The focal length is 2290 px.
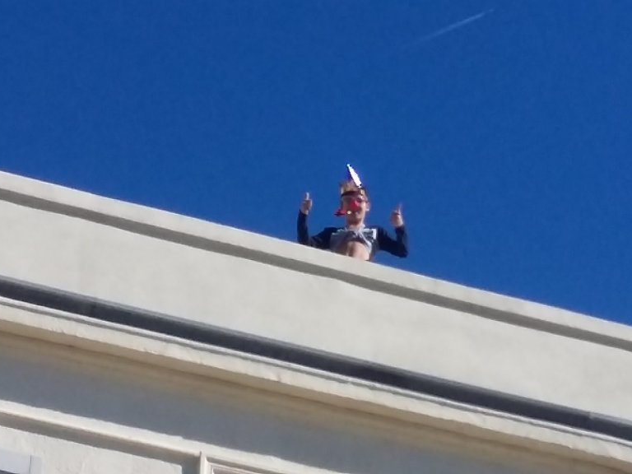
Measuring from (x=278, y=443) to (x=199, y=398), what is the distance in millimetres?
518

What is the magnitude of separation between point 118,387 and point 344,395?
1301 millimetres

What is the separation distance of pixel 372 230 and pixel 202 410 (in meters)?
3.68

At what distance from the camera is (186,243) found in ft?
45.7

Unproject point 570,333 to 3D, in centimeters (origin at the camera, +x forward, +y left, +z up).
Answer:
(1436, -160, -61)

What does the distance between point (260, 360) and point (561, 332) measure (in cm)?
219

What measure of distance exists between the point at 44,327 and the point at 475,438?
260cm

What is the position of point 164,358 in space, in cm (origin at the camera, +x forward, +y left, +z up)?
(1305, 86, -69)

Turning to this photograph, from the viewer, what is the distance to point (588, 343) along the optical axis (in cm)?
1436

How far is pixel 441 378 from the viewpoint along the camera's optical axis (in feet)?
44.6

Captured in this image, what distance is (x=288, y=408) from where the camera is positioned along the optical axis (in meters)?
13.2

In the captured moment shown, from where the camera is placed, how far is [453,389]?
13.5 m

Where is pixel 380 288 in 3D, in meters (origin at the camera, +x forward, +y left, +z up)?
(14.16, -0.40, -0.32)

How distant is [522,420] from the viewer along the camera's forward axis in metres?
13.5

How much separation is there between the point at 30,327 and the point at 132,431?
0.83 meters

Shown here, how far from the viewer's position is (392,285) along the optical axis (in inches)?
558

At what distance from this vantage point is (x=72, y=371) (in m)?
13.0

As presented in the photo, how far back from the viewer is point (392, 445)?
13.3 meters
